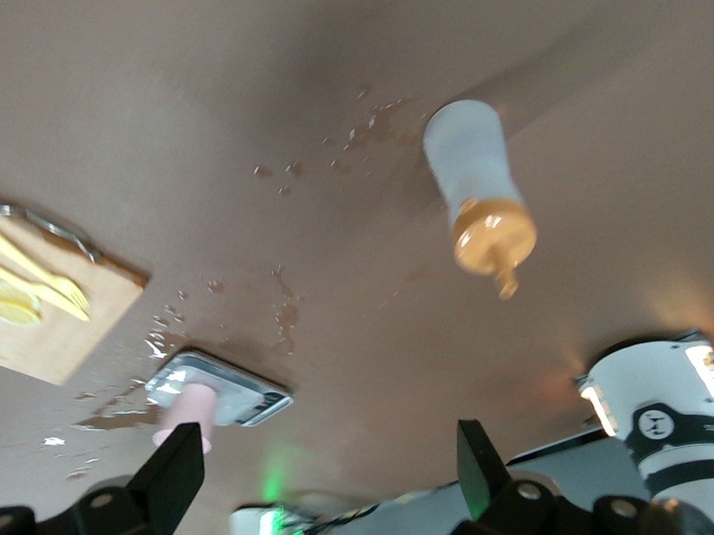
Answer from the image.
Quick one: is the bottle @ <464, 142> under 2 cm wide? Write 1 for yes and 0 for no.
0
